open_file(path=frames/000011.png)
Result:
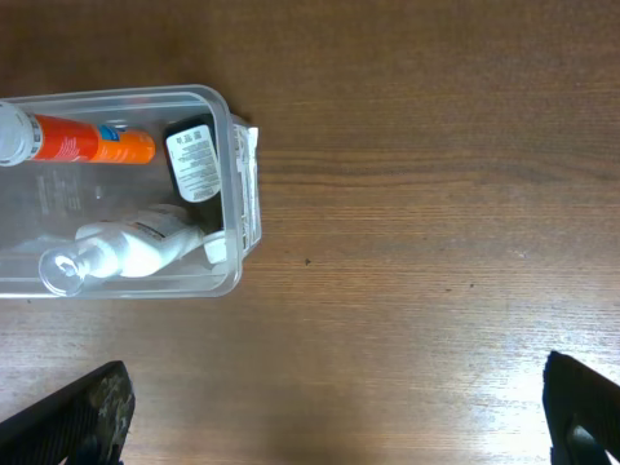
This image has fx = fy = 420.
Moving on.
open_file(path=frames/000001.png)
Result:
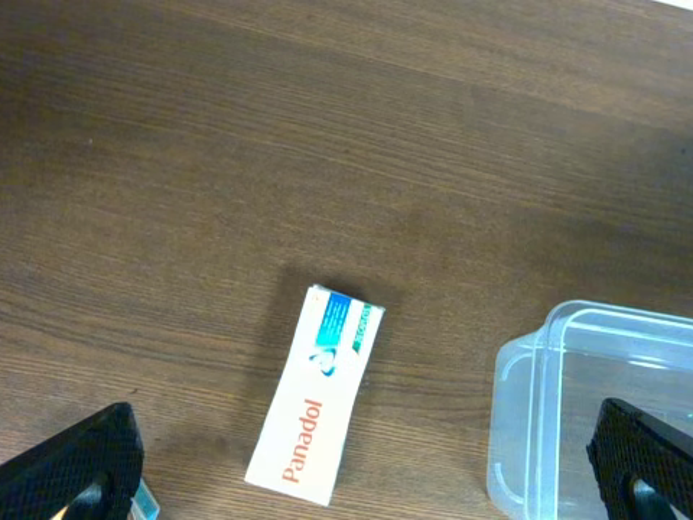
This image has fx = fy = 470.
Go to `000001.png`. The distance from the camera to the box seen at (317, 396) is 28.3 cm.
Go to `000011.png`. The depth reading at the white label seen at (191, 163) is 31.6 cm.
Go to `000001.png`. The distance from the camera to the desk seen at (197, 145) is 35.7 cm.
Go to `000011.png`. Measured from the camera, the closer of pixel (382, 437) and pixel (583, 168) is pixel (583, 168).
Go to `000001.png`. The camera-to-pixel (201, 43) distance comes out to 38.3 cm.
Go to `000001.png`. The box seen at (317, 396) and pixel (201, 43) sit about 29.3 cm from each other.
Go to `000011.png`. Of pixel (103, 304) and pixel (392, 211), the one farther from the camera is pixel (103, 304).
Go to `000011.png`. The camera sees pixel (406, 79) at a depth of 32.4 cm.
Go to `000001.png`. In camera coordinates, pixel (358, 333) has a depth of 29.7 cm.
